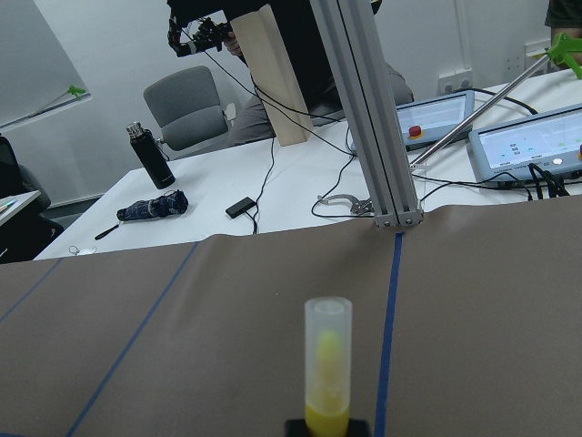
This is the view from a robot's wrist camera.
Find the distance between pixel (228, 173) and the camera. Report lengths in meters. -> Approximately 1.335 m.
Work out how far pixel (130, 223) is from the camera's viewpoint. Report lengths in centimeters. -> It's about 129.7 cm away.
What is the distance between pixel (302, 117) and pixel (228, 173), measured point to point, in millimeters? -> Close to 290 mm.
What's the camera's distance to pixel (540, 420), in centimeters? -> I'd say 36.2 cm.
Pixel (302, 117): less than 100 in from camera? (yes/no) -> yes
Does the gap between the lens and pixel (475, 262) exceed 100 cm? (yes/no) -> no
